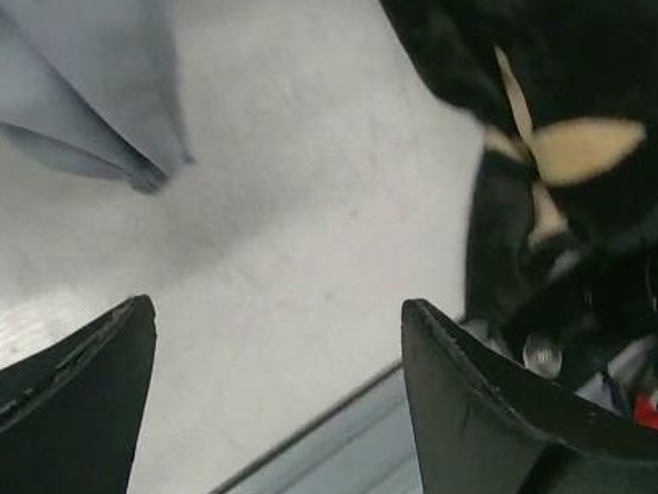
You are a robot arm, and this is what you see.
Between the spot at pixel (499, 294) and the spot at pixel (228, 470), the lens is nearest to the spot at pixel (228, 470).
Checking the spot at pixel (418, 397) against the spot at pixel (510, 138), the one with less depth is the spot at pixel (418, 397).
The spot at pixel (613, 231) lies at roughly 41.2cm from the camera.
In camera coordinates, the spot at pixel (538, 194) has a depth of 43.5cm.
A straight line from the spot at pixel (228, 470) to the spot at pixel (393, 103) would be 26.0cm long.
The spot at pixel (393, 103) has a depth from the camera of 44.1cm.
